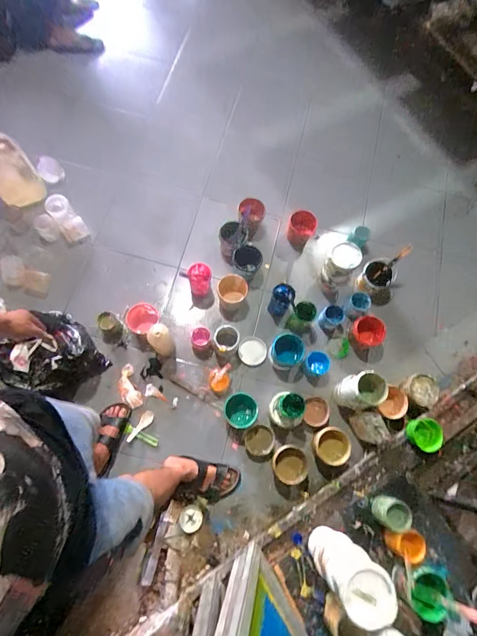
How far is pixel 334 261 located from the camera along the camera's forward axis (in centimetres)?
135.4

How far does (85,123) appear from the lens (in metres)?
1.722

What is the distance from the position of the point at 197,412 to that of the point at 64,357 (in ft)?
1.743

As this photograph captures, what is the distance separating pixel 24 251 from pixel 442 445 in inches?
71.12

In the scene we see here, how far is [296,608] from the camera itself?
41.33 inches

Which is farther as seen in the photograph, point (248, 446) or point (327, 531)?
point (248, 446)

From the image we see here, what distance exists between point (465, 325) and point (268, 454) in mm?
1045

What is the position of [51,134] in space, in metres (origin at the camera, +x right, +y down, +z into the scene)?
(-0.912, -0.893, 1.681)

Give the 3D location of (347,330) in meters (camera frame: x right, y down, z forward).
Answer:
(0.467, 0.053, 1.484)

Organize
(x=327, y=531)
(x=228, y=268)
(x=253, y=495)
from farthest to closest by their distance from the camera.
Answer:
(x=228, y=268), (x=253, y=495), (x=327, y=531)

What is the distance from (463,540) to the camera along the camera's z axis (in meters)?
1.015

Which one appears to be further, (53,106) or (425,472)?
(53,106)

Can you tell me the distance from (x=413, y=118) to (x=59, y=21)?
1.862m

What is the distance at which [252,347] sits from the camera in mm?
1448

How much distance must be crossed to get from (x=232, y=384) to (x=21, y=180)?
1.192m

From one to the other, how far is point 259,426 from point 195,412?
0.260m

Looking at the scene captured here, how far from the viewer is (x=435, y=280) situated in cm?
160.2

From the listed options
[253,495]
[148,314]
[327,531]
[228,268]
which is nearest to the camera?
[327,531]

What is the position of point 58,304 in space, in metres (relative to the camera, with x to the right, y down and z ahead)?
(-0.766, -0.059, 1.474)

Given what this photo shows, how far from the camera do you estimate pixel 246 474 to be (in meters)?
1.309

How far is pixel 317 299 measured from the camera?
149.6cm

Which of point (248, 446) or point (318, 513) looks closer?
point (318, 513)

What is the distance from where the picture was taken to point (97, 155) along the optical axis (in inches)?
66.93
